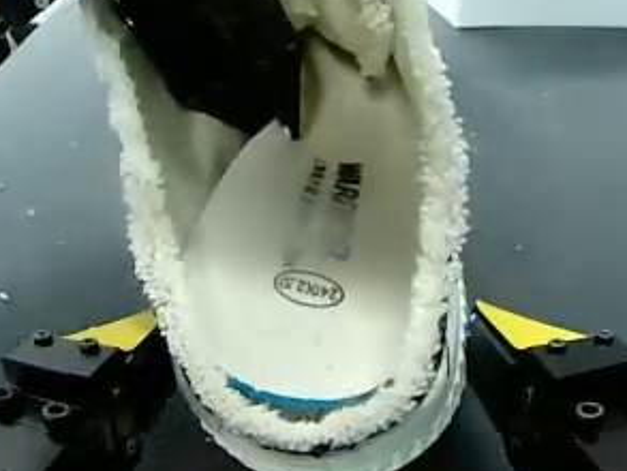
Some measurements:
Relative to the camera, the insole at <304, 255> sits at a depth of 117 mm.
The distance of the insole at <304, 255> from point <518, 187> is about 114 mm.
From the viewpoint of this photo, point <566, 242> is 159 mm away.
Comparing how far point <518, 187> and point <452, 95> are from the camera, the farther is point <452, 95>.
